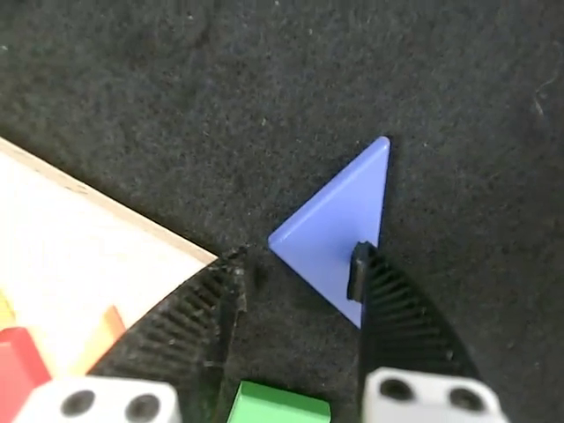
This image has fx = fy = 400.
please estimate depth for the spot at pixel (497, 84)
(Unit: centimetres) ~11.8 centimetres
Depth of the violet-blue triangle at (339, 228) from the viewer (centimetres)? ~12.9 centimetres
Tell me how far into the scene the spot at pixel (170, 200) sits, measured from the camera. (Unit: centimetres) ~12.7 centimetres
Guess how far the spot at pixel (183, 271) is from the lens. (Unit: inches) ~5.2 inches
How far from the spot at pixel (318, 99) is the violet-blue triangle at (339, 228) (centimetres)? ~4.1 centimetres
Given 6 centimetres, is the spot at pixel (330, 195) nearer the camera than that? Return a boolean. False
